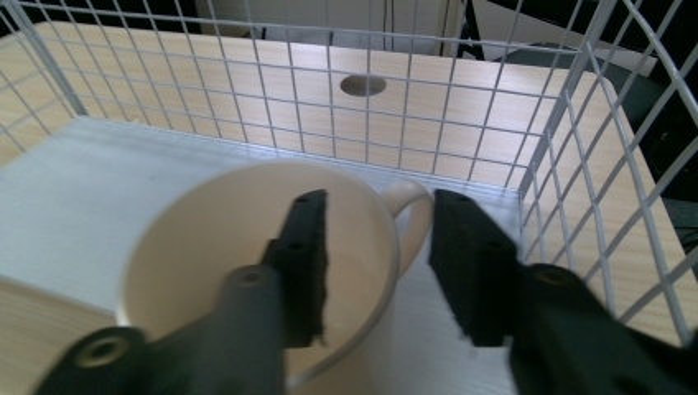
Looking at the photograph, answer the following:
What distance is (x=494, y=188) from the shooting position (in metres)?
0.249

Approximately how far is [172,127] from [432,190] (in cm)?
23.4

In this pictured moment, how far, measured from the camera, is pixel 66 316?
0.692 ft

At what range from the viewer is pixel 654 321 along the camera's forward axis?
0.643 ft

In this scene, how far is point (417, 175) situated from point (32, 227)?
26.8 centimetres

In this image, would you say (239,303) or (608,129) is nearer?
(239,303)

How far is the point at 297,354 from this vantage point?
17.3 centimetres

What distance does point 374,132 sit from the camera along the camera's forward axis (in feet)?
1.071

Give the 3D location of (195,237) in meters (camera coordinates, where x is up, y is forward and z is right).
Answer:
(-0.015, 0.133, -0.057)

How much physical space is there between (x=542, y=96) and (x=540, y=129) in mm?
140

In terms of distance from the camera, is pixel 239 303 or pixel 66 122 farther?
pixel 66 122

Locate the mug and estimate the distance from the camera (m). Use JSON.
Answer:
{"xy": [204, 239], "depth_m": 0.137}

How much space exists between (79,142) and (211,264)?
10.19 inches

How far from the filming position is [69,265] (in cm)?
21.7

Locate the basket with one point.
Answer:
(568, 140)

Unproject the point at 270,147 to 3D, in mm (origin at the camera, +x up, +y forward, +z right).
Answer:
(41, 292, -63)

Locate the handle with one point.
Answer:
[412,201]

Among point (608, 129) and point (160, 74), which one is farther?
point (160, 74)

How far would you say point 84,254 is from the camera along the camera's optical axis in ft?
0.729

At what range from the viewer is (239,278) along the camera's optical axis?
0.222 feet
